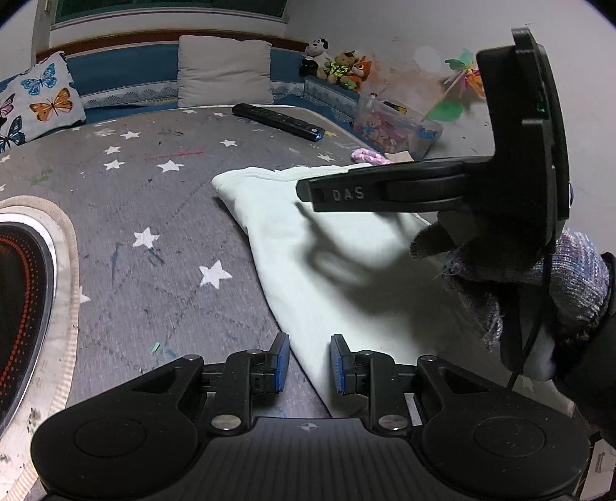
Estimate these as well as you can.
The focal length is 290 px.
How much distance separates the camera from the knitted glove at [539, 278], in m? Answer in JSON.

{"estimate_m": 0.096}

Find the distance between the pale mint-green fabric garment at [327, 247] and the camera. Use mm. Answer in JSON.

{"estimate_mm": 214}

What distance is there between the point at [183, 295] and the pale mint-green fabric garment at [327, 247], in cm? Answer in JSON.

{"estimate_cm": 10.9}

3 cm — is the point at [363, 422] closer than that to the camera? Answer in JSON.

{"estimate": false}

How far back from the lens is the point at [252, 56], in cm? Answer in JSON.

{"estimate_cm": 135.4}

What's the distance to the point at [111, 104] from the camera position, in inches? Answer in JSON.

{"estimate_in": 43.2}

